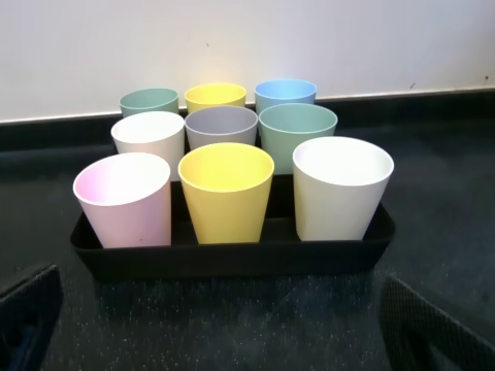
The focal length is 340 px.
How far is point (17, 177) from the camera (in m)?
0.455
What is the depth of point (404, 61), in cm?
44.1
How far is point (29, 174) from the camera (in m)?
0.457
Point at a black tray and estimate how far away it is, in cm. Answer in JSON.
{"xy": [284, 256], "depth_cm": 26.1}
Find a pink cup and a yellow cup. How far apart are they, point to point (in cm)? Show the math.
Pink cup: pixel (121, 187), depth ≈ 28.5 cm
Yellow cup: pixel (226, 169), depth ≈ 29.7 cm
Difference in the image plane ≈ 9.2 cm
Depth difference = 29.7 - 28.5 = 1.2 cm
Straight-line distance = √(difference in the image plane² + depth difference²) = √(9.2² + 1.2²) = 9.3 cm
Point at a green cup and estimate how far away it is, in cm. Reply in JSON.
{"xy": [295, 123], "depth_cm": 35.6}
